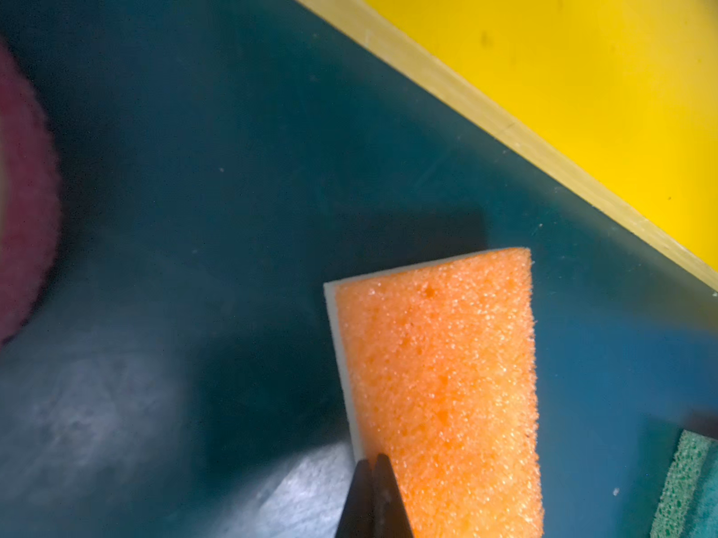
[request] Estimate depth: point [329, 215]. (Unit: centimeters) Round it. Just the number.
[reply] 10
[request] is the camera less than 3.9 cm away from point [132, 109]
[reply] No
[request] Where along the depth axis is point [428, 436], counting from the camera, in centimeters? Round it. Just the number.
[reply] 10
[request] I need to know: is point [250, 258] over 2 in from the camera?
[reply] Yes
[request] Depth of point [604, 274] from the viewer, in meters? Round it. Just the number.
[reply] 0.15
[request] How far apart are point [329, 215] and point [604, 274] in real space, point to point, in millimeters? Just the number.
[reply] 147
